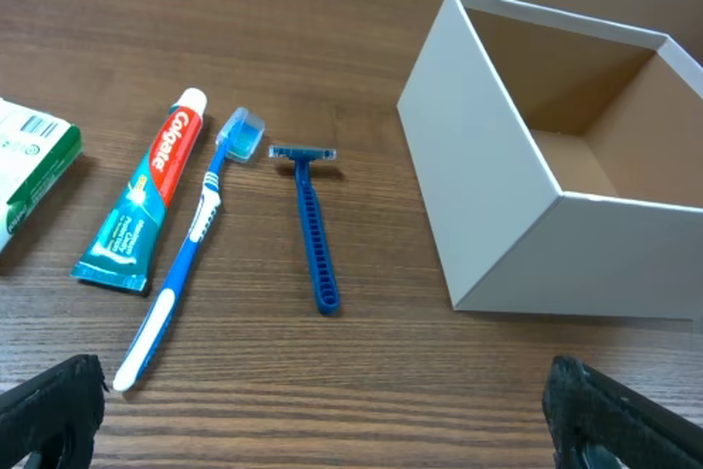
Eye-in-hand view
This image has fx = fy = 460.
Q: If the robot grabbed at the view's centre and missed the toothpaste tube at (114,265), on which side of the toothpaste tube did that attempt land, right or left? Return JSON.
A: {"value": "right"}
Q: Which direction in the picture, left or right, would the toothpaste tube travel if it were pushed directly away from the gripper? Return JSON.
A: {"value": "left"}
